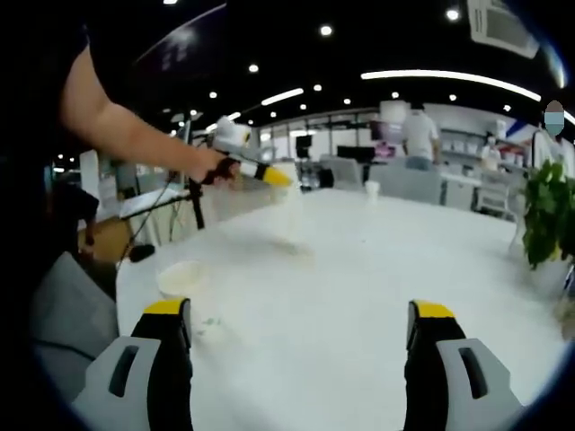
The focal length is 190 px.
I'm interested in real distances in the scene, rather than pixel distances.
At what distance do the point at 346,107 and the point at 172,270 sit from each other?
616.7 cm

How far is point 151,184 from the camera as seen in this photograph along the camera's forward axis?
5.07 metres

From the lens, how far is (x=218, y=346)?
0.21 m

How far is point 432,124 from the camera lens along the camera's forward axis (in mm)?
1656

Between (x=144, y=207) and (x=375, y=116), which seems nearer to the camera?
(x=144, y=207)

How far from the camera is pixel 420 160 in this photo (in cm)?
182.7

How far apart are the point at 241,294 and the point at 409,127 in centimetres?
247.8

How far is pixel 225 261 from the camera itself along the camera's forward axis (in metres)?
0.44

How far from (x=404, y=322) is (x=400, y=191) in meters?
0.91

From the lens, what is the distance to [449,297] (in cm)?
24.8

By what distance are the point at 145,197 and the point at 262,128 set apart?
6161 mm

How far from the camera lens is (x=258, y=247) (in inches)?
19.82

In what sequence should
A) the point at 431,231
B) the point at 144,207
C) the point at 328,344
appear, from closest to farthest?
1. the point at 328,344
2. the point at 144,207
3. the point at 431,231

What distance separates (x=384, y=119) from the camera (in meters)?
4.18

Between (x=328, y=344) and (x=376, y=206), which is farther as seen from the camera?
(x=376, y=206)

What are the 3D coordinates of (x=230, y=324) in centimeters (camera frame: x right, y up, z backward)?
(-10.4, -16.7, -25.3)

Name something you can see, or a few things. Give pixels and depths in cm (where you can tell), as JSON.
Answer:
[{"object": "blurred cup", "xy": [287, 213]}, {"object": "white table", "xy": [360, 295], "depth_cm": 30.5}]

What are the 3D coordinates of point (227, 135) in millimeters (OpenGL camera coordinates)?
(-141, 171, -344)
